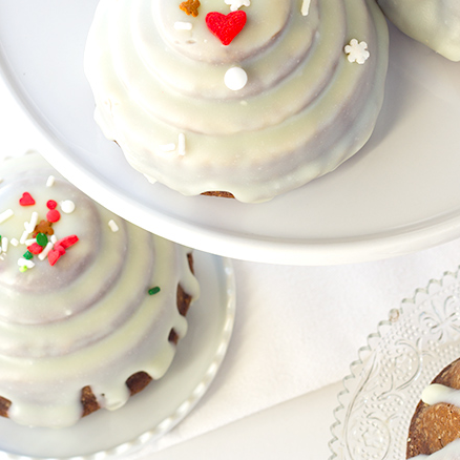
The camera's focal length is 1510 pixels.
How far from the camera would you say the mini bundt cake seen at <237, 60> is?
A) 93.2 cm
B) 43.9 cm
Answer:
B
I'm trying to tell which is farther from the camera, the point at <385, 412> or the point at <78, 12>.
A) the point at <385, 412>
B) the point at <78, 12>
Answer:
A
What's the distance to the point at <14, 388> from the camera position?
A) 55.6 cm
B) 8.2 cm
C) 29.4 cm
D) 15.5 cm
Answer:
A
